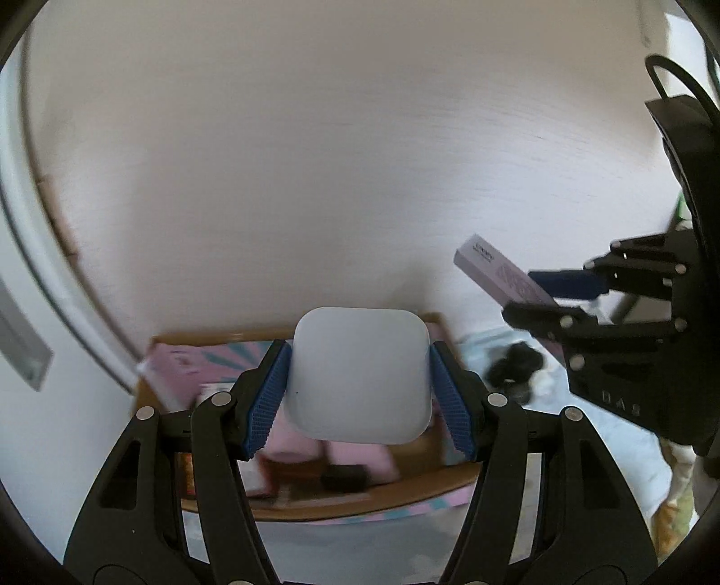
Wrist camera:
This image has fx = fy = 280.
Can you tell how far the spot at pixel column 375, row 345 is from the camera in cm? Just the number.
11.6
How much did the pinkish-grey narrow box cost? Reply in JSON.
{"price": null, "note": "can't tell from the photo"}
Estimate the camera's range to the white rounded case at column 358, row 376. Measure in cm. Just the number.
11.1
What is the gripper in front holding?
It is holding a white case with rounded corners.
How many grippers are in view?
Two grippers.
